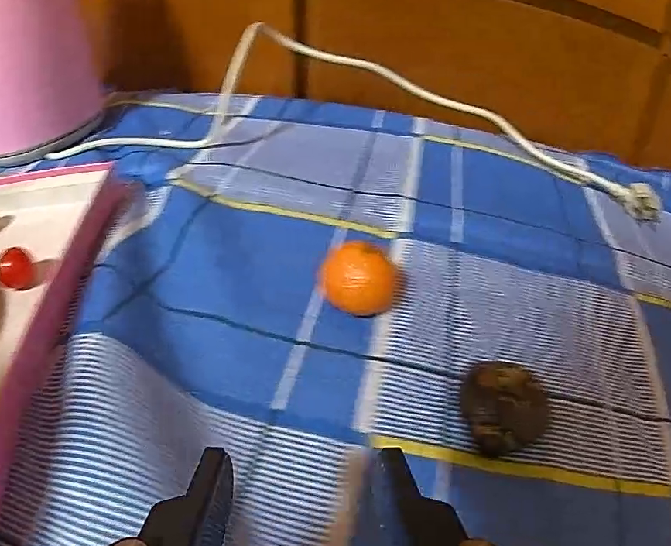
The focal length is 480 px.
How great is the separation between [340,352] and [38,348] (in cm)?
15.1

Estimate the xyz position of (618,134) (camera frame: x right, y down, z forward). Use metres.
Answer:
(0.315, -0.163, 0.448)

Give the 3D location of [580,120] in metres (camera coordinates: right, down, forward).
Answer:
(0.266, -0.173, 0.453)

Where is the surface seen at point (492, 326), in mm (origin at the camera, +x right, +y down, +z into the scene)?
(90, 29, 261)

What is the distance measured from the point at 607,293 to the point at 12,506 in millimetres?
364

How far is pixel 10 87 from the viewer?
335 millimetres

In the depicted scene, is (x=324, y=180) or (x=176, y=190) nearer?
(x=176, y=190)

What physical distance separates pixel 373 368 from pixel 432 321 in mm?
50

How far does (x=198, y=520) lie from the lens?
0.266 ft

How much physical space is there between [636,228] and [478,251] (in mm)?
183

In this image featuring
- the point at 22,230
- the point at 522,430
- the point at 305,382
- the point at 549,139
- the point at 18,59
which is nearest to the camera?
the point at 522,430

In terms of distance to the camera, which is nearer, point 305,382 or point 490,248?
point 305,382

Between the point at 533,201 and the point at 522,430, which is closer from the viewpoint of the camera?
the point at 522,430

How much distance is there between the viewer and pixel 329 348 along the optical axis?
24.0 centimetres

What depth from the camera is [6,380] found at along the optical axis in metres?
0.164

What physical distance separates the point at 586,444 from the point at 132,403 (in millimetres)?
213

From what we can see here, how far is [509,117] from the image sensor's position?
47.4 cm

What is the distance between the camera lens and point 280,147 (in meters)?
0.402

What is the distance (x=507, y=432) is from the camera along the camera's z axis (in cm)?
18.7

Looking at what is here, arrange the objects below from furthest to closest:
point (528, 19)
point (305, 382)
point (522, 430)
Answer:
point (528, 19) → point (305, 382) → point (522, 430)

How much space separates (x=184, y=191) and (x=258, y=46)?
0.250m

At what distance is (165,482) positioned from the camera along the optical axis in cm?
15.4

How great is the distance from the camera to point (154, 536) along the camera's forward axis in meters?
0.074
